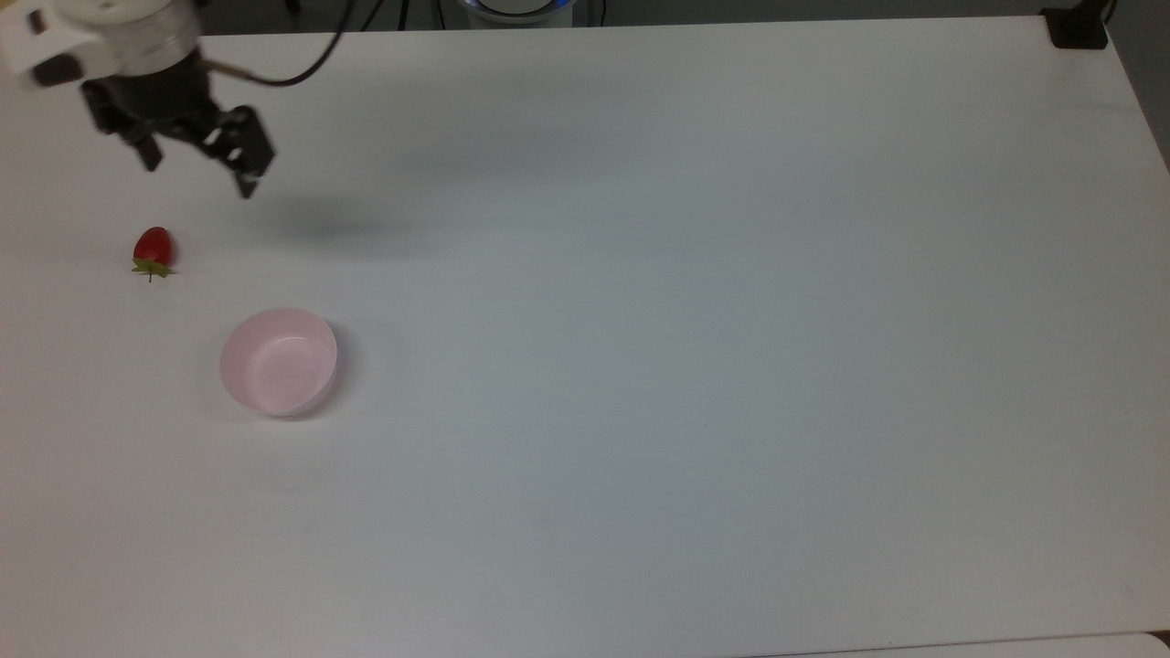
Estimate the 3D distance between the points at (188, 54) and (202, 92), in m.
0.03
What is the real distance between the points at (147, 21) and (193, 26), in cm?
4.6
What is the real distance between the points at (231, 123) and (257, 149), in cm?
3.0
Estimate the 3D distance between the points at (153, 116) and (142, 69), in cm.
5.5
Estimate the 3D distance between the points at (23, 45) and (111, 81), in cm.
6.0
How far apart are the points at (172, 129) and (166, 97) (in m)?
0.05
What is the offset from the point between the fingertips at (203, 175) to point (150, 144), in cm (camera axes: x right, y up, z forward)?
-3.8, 2.4, -2.0
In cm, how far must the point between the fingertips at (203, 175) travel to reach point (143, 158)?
4.9
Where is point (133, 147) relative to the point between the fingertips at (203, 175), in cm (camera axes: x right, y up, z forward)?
-4.5, 1.8, -3.4
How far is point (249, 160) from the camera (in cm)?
68.5
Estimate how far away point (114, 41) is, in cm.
55.0
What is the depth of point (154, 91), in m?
0.60
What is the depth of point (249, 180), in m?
0.72
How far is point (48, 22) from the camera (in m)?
0.55
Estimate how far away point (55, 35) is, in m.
0.54
